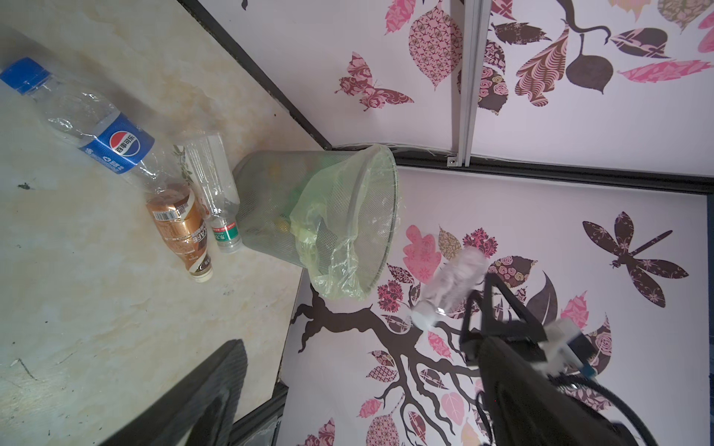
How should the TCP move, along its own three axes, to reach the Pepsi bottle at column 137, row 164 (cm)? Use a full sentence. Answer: Getting the fingertips onto the Pepsi bottle at column 137, row 164 requires moving 26.9 centimetres left, 0.0 centimetres up and 23.7 centimetres forward.
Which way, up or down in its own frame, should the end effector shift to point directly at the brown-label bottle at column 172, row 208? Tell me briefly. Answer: You'd move down.
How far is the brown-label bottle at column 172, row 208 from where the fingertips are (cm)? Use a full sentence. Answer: The Euclidean distance from the gripper fingertips to the brown-label bottle at column 172, row 208 is 36.3 centimetres.
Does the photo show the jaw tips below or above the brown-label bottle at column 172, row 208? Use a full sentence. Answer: In the photo, the jaw tips are below the brown-label bottle at column 172, row 208.
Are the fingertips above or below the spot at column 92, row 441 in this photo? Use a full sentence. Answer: In the photo, the fingertips are above the spot at column 92, row 441.
